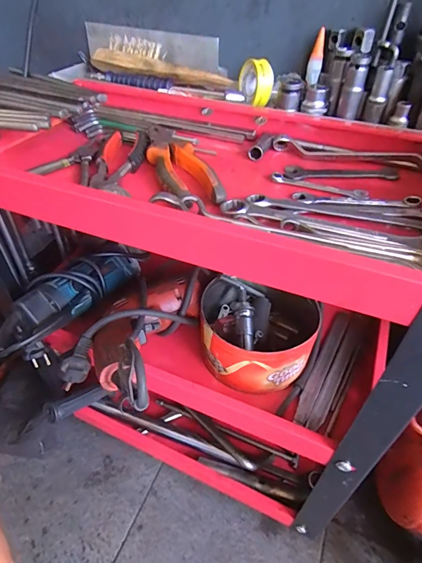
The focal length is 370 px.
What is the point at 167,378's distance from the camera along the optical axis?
44.4 centimetres

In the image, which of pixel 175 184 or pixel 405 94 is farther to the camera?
pixel 405 94

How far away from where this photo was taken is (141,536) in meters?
0.592

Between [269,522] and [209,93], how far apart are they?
2.181ft

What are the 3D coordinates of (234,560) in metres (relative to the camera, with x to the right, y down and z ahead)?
(0.037, 0.436, 0.572)

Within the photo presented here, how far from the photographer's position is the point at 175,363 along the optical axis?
1.803ft

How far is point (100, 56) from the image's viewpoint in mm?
522

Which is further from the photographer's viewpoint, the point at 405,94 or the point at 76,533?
the point at 76,533

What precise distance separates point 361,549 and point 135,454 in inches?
16.04

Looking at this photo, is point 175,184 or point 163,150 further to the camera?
point 163,150

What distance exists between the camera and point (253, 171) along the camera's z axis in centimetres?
41.4

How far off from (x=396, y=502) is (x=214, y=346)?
322 mm

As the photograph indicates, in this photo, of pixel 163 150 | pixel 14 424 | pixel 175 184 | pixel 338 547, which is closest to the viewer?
pixel 175 184

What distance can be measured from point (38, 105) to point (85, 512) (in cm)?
61.8

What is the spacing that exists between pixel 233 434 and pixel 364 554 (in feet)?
0.884

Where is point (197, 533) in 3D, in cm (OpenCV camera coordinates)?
(-2.2, 41.1, 59.7)

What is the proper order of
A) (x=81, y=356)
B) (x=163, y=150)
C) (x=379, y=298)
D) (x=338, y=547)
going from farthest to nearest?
(x=338, y=547), (x=81, y=356), (x=163, y=150), (x=379, y=298)

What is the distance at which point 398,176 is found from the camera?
1.308 feet

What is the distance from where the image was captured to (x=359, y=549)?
23.09 inches

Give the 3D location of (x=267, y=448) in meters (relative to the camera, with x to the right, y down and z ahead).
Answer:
(0.098, 0.288, 0.633)

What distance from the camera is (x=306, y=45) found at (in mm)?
463

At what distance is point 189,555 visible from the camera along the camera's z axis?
575 mm

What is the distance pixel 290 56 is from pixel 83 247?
15.82 inches
